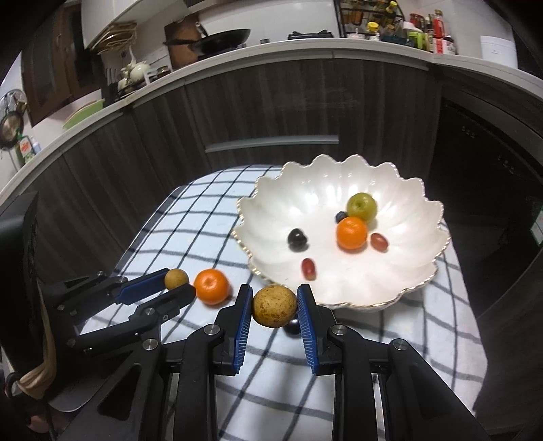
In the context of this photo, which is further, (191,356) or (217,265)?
(217,265)

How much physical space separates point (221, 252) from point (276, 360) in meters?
0.185

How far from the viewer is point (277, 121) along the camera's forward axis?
728 mm

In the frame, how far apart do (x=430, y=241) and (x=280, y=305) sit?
0.717 feet

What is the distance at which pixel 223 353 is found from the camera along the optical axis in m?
0.068

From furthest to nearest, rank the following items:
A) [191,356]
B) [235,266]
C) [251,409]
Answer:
[235,266] → [251,409] → [191,356]

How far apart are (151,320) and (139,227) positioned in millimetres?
1068

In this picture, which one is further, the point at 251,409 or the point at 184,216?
the point at 184,216

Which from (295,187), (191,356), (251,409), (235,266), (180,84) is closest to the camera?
(191,356)

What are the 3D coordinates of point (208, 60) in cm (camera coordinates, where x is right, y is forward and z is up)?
(-24.4, 54.2, 64.1)

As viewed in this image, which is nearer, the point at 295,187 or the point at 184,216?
the point at 295,187

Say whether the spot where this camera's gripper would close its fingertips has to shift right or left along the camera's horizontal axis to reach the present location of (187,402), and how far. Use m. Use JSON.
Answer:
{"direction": "left", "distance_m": 0.026}

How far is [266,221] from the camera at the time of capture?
31.3cm

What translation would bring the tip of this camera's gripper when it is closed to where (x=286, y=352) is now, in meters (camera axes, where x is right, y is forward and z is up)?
(0.012, 0.070, -0.092)

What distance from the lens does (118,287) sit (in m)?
0.126

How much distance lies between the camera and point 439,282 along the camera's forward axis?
0.206 meters

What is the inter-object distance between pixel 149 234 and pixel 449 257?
538 millimetres

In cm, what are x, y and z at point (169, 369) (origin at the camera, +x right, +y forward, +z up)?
(-4.1, 6.1, -5.3)

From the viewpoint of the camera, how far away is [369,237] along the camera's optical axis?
11.12 inches

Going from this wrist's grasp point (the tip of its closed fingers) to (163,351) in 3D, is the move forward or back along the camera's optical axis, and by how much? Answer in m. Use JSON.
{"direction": "back", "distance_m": 0.065}

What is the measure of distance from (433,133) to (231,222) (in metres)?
0.803

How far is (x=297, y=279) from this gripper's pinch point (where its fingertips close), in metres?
0.128

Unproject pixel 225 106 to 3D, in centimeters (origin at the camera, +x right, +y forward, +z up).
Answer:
(-19.8, 70.8, 51.1)

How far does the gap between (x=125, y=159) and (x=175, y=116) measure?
0.338 meters

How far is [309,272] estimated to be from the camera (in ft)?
0.811

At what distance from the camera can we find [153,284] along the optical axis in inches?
5.85

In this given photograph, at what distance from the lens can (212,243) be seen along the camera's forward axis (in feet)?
1.101
